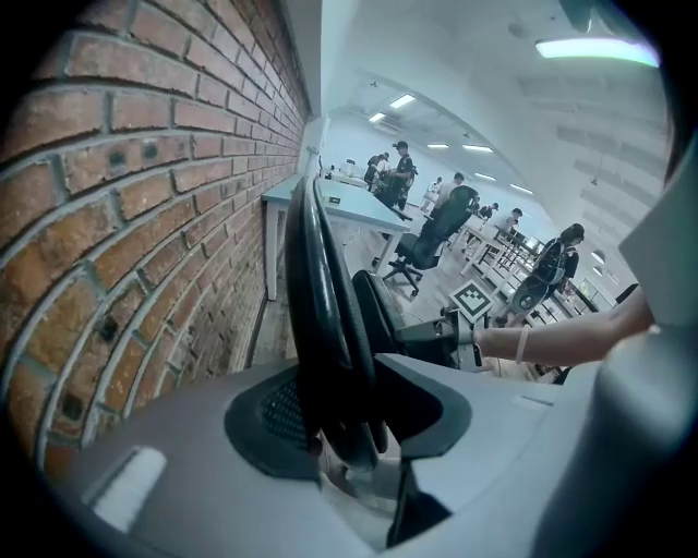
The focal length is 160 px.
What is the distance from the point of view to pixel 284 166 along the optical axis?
0.979 meters

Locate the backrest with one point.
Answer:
(317, 293)

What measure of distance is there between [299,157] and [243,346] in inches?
70.89

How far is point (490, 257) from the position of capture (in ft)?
9.707

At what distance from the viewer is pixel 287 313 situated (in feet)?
3.609

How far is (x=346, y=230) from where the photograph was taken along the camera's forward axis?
101.93 inches

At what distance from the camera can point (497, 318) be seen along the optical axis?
1692 mm

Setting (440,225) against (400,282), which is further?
(400,282)

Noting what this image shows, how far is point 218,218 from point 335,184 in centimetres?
126.0

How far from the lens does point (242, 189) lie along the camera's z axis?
18.49 inches

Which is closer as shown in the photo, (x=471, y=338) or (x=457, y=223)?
(x=471, y=338)

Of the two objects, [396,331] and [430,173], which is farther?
[430,173]

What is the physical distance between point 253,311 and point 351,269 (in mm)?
1115

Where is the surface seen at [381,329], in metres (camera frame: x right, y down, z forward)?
(0.060, 0.103, 0.291)

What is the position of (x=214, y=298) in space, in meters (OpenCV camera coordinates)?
(-0.385, 0.070, 0.392)

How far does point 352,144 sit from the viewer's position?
182.30 inches

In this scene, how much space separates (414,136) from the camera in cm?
430.6

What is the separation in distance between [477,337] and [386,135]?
21.044ft
